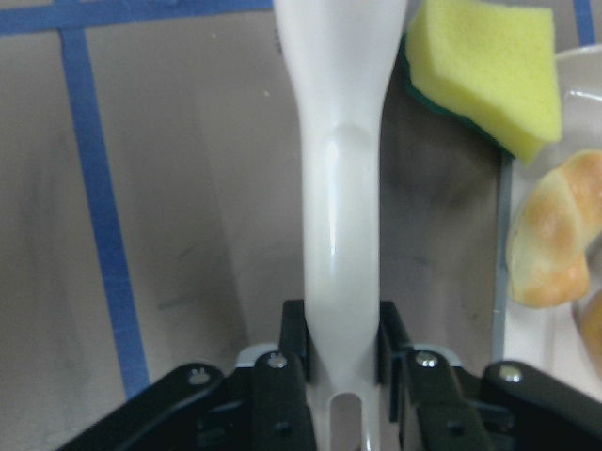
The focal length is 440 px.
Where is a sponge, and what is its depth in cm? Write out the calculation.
Location: (480, 56)
Endpoints: (411, 82), (557, 82)
Apparent span = 557 - 411 = 146 px
Actual span ≈ 5.1 cm
Depth = focal length × actual span / apparent span = 440 × 5.1 / 146 = 15.4 cm
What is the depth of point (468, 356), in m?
0.20
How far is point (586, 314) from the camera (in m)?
0.21
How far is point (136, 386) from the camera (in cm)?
17.5
